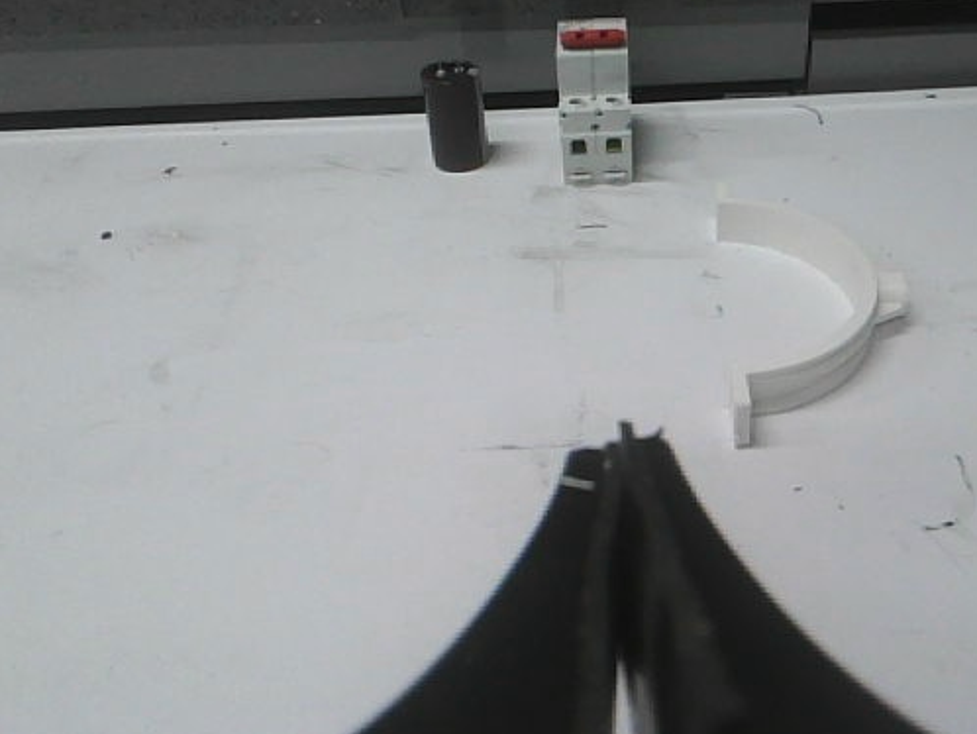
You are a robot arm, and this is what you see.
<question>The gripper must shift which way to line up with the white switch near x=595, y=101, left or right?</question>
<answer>I'd say left.</answer>
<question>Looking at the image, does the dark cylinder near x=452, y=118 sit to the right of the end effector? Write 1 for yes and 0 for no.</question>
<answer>0</answer>
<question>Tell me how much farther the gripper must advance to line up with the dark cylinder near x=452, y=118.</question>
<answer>About 38.2 cm.</answer>
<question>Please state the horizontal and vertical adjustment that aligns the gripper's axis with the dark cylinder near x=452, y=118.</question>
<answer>Go 8.3 cm to the left and 3.6 cm down.</answer>
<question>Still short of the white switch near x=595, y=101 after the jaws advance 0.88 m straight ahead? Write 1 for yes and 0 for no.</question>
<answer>0</answer>
